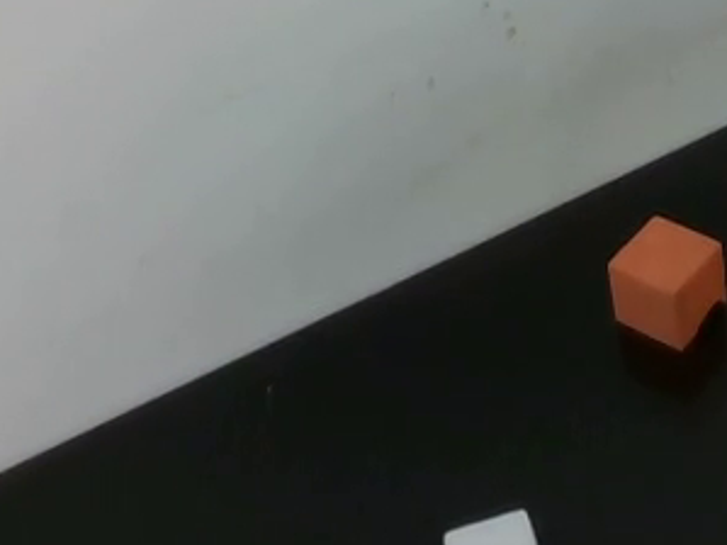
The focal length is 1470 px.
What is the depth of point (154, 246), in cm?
64.6
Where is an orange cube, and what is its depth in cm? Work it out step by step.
Pixel: (667, 281)
Edges: (642, 337), (692, 229)
Span in pixels = √((692 − 642)² + (337 − 229)²) = 119 px
Real span ≈ 5.4 cm
Distance = focal length × real span ÷ span in pixels = 1470 × 5.4 ÷ 119 = 66.7 cm
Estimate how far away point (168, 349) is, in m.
0.681
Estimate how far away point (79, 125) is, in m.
0.596
